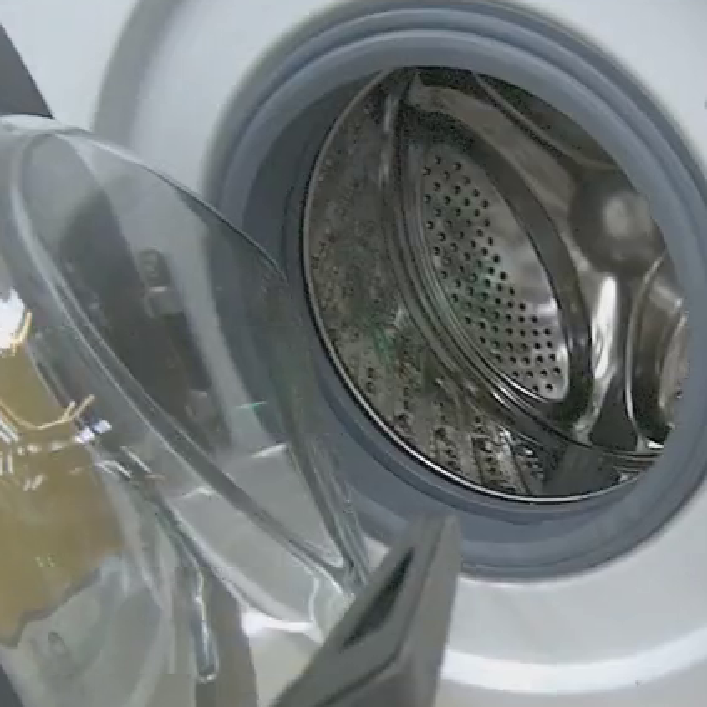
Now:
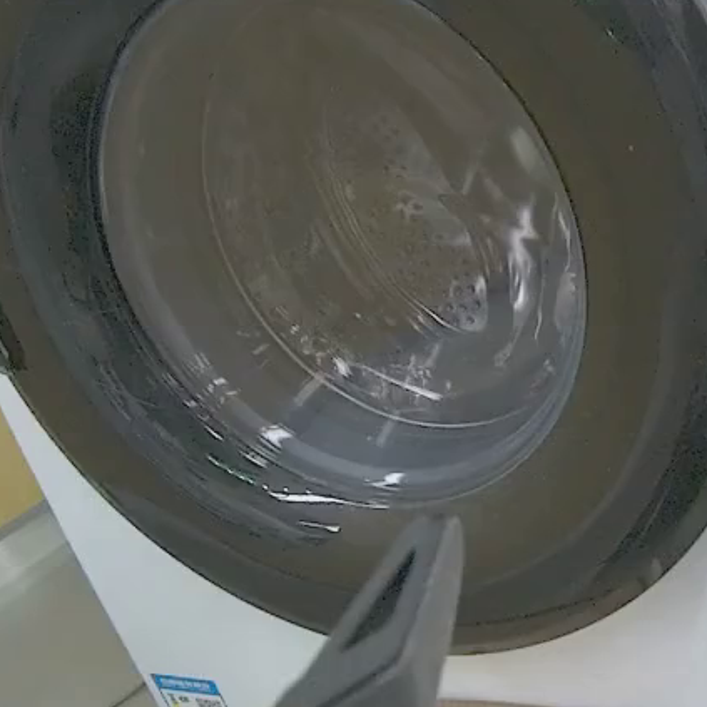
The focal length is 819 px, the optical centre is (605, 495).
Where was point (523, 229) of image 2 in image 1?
[609, 300]
